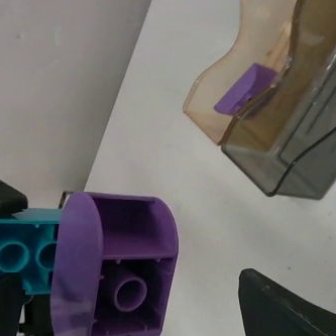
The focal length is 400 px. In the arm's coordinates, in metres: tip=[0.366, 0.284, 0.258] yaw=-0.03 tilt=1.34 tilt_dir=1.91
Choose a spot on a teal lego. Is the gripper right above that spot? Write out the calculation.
Teal lego: pixel (6, 257)
Going straight down, the gripper lands at: (130, 278)
Offset right in the image ≈ -0.027 m
Offset up in the image ≈ 0.008 m
Image right, in the arm's axes = (cos(yaw), sin(yaw)) = (cos(-0.03), sin(-0.03)) = (1.000, -0.030)
Image up, in the arm's axes = (-sin(yaw), cos(yaw)) = (0.030, 1.000)
Move = offset right · image right + offset up · image up = -0.027 · (1.000, -0.030) + 0.008 · (0.030, 1.000) = (-0.027, 0.009) m
Target = tip + move = (0.366, 0.284) + (-0.027, 0.009) = (0.339, 0.293) m
Length of the move = √((-0.027)² + 0.009²) = 0.028 m
Lined up (within 0.02 m)? 0.028 ≥ 0.02, so no
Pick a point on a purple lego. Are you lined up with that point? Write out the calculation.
Purple lego: pixel (117, 274)
Going straight down, the gripper lands at: (130, 278)
Offset right in the image ≈ 0.001 m
Offset up in the image ≈ 0.000 m
Image right, in the arm's axes = (cos(yaw), sin(yaw)) = (cos(-0.03), sin(-0.03)) = (1.000, -0.030)
Image up, in the arm's axes = (-sin(yaw), cos(yaw)) = (0.030, 1.000)
Move = offset right · image right + offset up · image up = 0.001 · (1.000, -0.030) + 0.000 · (0.030, 1.000) = (0.001, 0.000) m
Target = tip + move = (0.366, 0.284) + (0.001, 0.000) = (0.367, 0.284) m
Length of the move = √(0.001² + 0.000²) = 0.001 m
Lined up (within 0.02 m)? 0.001 < 0.02, so yes
